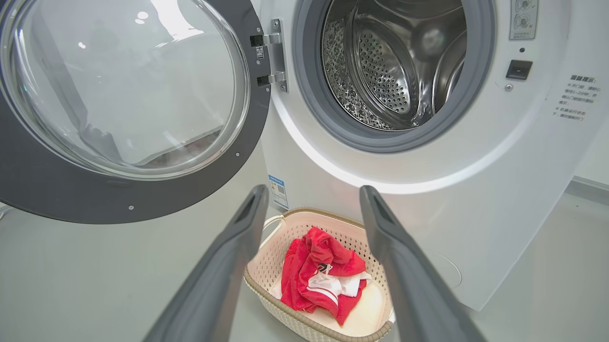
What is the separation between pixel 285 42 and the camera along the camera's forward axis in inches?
17.86

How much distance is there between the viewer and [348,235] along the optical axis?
1.736 ft

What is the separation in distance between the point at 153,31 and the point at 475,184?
1.666 feet

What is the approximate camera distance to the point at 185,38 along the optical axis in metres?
0.35

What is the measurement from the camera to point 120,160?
1.118 feet

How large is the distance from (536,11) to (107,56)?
0.51 metres

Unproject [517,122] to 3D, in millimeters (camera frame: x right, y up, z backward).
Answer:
(265, 60, -283)

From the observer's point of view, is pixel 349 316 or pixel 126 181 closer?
pixel 126 181

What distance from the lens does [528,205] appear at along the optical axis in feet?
1.00

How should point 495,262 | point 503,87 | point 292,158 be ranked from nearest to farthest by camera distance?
point 503,87 → point 495,262 → point 292,158

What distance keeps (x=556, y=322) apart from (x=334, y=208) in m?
0.50

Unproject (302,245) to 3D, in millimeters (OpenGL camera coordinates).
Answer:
(-4, -142, -441)

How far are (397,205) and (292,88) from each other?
320 mm

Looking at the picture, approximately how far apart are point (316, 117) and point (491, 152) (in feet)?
1.01

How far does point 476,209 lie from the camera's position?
0.35 m

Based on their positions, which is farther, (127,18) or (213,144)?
(213,144)

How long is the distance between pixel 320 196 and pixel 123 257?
585mm

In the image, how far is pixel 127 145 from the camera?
13.52 inches

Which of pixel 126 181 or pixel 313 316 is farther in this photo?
pixel 313 316

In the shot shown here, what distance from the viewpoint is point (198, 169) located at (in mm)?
424

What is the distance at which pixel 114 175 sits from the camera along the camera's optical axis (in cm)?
33.2

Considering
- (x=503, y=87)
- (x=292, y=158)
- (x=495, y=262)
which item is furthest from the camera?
(x=292, y=158)

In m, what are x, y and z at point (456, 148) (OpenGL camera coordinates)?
(0.229, 0.032, -0.348)
